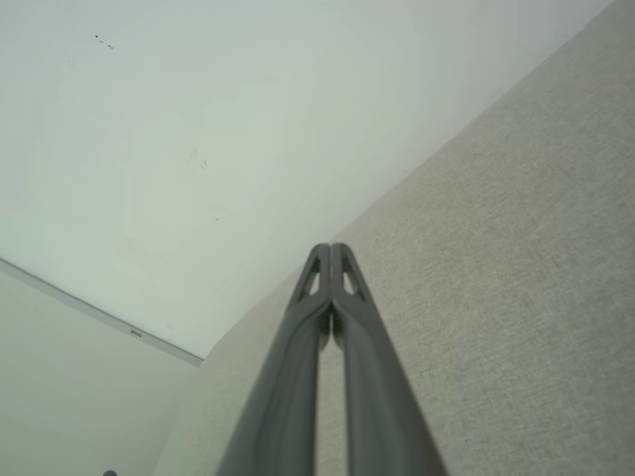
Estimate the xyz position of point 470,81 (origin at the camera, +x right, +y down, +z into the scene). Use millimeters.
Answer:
(256, -262, 521)

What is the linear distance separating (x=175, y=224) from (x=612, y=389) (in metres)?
0.829

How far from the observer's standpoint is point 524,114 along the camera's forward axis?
0.312 metres

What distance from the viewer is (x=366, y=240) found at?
0.426m

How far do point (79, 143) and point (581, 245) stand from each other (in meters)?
0.885

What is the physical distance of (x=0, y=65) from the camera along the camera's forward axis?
2.050 ft

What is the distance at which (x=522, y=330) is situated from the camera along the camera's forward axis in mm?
190

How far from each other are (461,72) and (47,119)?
32.77 inches

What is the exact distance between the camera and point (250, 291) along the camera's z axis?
2.979 feet

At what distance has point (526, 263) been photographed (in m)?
0.212

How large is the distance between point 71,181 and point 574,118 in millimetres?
954

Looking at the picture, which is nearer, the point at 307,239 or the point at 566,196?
the point at 566,196

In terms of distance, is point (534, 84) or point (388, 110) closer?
point (534, 84)

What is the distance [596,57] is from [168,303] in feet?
3.556

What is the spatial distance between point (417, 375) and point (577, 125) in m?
0.236

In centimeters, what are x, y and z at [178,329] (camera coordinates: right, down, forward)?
(-45.9, 30.1, 107.7)

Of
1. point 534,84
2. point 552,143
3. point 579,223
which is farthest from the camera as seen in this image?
point 534,84

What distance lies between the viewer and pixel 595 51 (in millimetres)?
283

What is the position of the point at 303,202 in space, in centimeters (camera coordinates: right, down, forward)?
(-3.1, -7.9, 71.1)

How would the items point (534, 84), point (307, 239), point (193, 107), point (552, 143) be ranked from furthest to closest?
point (307, 239)
point (193, 107)
point (534, 84)
point (552, 143)

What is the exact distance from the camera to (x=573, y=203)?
8.21 inches

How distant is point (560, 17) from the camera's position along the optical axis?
44.8 cm

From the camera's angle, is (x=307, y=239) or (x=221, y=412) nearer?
(x=221, y=412)
